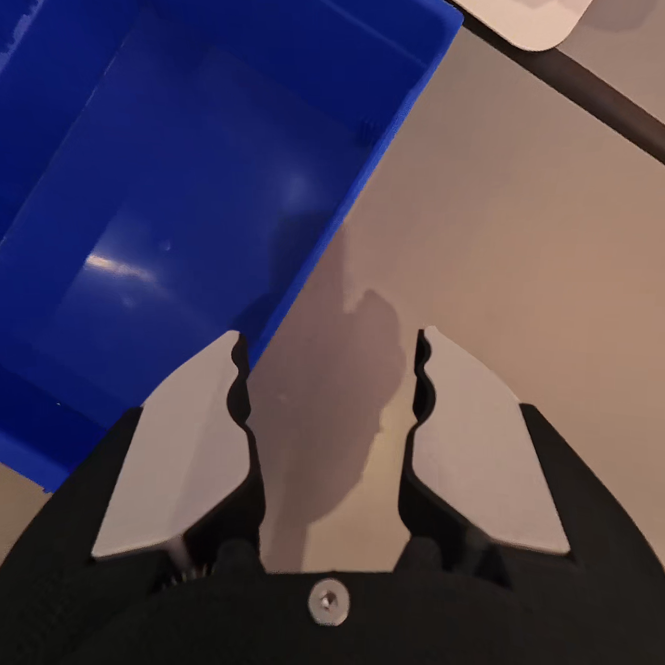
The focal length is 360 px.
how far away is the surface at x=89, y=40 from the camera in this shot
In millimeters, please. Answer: 235
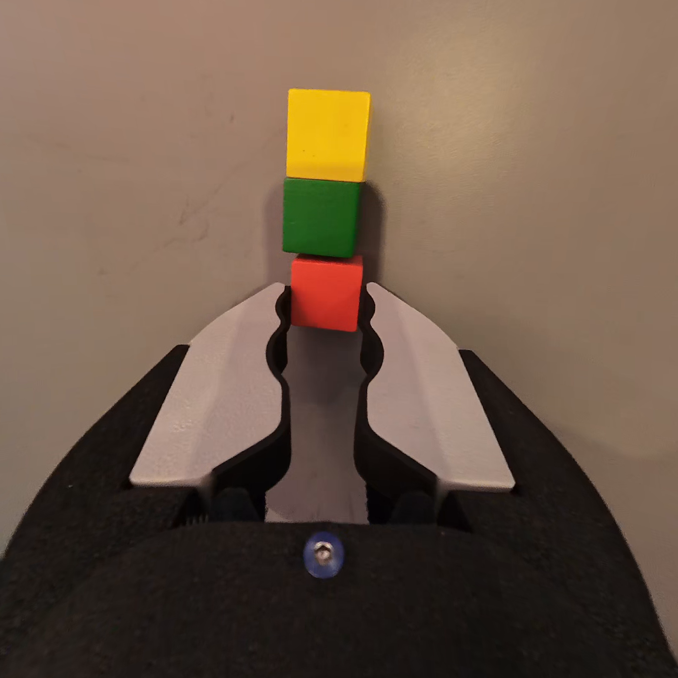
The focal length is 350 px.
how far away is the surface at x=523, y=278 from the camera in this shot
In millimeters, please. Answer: 140
